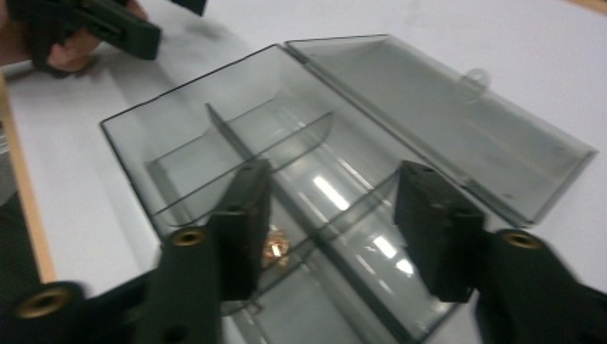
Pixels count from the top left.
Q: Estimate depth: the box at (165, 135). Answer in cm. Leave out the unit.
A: 20.8
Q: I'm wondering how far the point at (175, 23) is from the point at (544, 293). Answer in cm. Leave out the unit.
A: 36.1
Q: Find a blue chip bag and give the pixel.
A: blue chip bag not visible
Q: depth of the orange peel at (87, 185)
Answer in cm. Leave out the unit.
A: no orange peel in view
